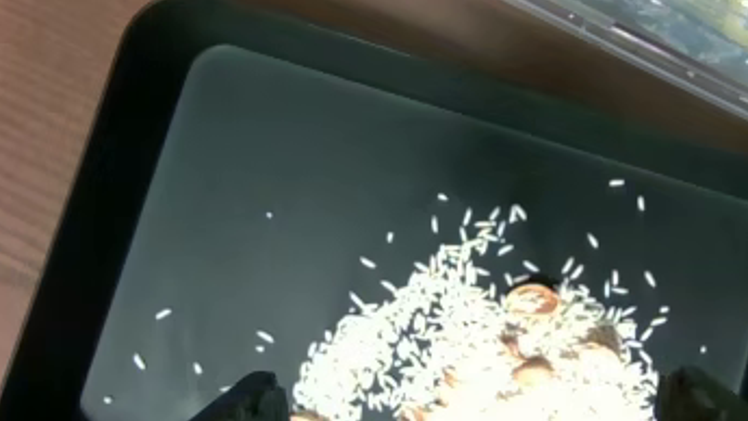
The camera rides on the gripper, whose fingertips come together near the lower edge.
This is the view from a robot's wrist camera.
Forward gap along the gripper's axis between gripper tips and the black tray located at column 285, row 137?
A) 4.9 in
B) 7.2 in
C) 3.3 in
B
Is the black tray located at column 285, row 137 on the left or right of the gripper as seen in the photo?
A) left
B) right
A
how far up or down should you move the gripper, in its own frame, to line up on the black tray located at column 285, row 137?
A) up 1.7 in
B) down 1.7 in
B
